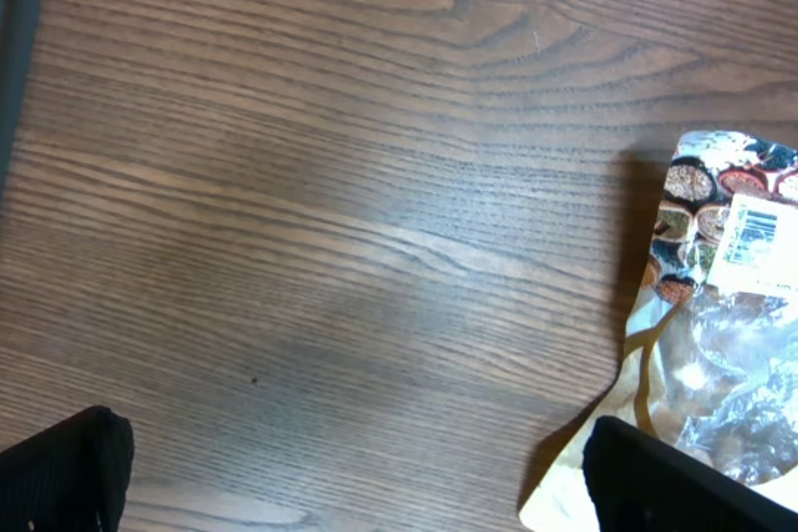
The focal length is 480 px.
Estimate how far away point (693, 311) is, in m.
0.226
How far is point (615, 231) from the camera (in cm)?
25.1
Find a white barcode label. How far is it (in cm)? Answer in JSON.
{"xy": [767, 263], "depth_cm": 20.8}
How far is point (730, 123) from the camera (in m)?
0.247
